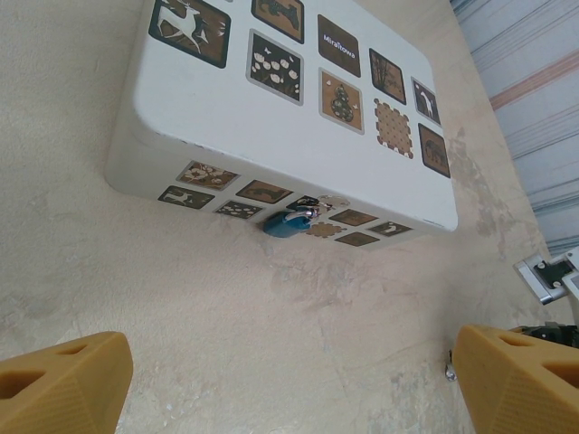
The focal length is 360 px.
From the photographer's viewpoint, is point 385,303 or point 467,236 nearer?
point 385,303

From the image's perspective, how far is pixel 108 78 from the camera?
0.23 meters

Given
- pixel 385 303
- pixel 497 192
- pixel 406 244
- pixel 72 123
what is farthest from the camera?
pixel 497 192

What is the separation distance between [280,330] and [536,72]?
27.21 inches

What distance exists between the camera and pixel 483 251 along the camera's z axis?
1.500ft

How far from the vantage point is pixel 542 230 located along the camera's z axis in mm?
646

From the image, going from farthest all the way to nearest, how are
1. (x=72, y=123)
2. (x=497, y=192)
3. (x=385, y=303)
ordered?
(x=497, y=192)
(x=385, y=303)
(x=72, y=123)

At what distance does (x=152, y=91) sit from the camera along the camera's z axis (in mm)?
152

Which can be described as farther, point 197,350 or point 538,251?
point 538,251

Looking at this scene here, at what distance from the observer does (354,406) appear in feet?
0.88

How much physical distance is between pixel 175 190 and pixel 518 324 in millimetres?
467

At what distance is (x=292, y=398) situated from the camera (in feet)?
0.79

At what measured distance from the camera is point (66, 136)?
20.8cm

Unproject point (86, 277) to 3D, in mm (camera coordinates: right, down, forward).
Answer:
(-109, 33, 192)

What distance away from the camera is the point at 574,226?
610 millimetres

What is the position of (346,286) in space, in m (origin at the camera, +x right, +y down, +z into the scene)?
(0.051, 0.059, 0.301)

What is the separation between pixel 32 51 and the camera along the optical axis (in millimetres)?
211

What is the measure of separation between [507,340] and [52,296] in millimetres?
199

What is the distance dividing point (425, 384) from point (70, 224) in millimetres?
314

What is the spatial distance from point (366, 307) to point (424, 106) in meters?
0.18

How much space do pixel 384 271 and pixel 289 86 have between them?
0.666 feet

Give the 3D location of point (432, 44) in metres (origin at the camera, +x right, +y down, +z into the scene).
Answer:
(0.236, -0.277, 0.566)

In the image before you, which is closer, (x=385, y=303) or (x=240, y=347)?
(x=240, y=347)
